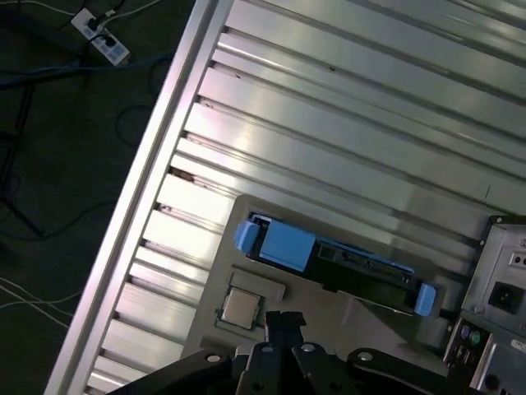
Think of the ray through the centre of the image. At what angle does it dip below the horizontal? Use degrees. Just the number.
87

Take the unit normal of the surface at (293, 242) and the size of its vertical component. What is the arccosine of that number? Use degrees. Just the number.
1

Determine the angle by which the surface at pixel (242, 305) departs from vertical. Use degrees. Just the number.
80

